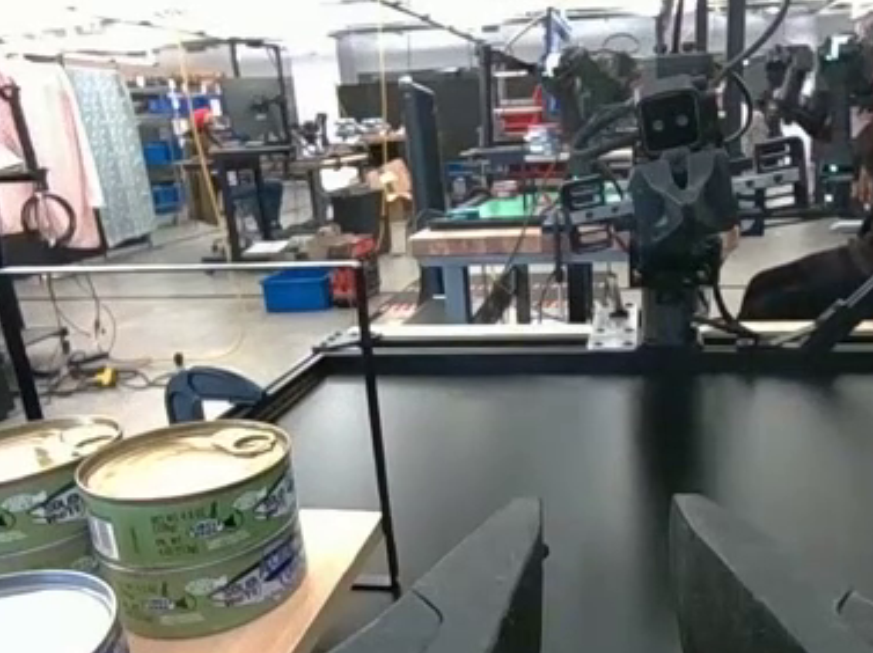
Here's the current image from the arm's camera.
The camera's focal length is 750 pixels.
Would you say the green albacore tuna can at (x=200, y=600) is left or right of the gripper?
left

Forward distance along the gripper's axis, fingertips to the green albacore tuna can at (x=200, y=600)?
Around 166 mm to go.

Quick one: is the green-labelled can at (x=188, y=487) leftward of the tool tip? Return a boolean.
True

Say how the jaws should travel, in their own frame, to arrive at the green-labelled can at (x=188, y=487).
Shift 158 mm to the left, 82 mm down and 179 mm forward.

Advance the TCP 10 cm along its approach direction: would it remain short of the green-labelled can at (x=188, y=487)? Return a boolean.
True

